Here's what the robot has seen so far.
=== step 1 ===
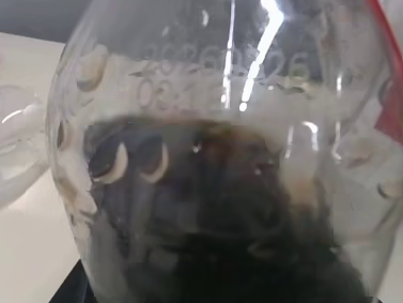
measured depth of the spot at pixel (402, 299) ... 25 centimetres
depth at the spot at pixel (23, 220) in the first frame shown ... 27 centimetres
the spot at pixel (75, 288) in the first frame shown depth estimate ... 7 centimetres
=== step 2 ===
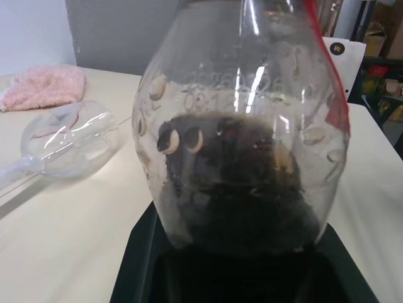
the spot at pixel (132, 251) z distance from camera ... 6 centimetres
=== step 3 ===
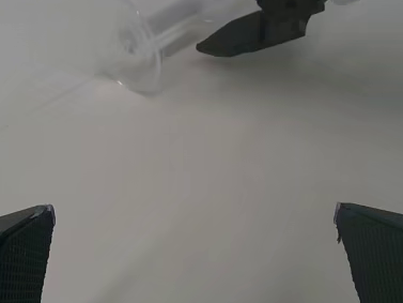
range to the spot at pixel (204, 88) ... 32 centimetres
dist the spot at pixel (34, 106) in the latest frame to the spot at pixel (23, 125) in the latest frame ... 2 centimetres
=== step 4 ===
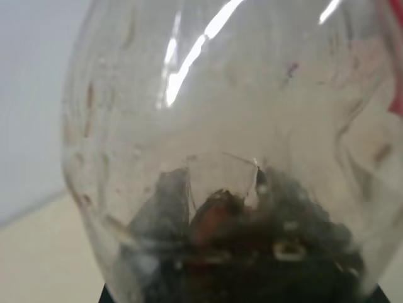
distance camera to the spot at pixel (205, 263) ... 5 centimetres
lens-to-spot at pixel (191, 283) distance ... 5 centimetres
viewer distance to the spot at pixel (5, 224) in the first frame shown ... 26 centimetres
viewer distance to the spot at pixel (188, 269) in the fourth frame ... 5 centimetres
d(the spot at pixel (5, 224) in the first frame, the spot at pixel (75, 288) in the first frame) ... 23 centimetres
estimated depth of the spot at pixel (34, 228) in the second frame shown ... 21 centimetres
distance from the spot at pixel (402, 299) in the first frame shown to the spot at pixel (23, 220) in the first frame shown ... 24 centimetres
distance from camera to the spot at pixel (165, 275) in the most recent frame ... 5 centimetres
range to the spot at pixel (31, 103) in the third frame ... 31 centimetres
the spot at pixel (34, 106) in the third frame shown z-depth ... 31 centimetres
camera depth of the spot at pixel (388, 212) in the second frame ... 24 centimetres
